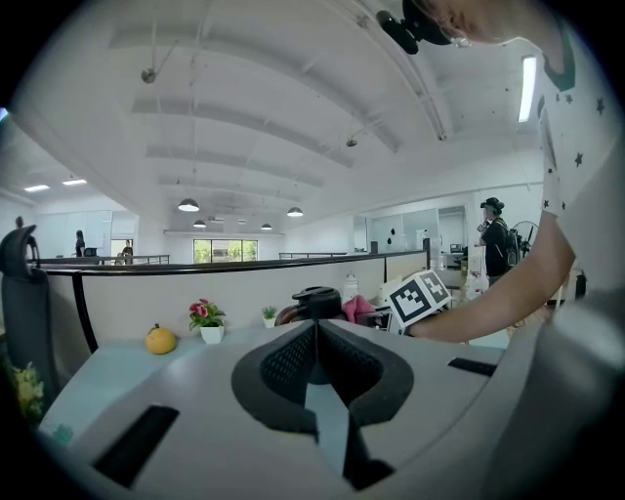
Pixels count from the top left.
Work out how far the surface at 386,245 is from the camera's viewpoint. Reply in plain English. The camera is 507 cm from the surface at 386,245.
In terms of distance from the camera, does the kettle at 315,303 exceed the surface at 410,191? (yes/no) no
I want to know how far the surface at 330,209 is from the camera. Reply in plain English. Estimated at 503 cm.
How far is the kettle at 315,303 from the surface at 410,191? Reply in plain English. That's roughly 392 cm.
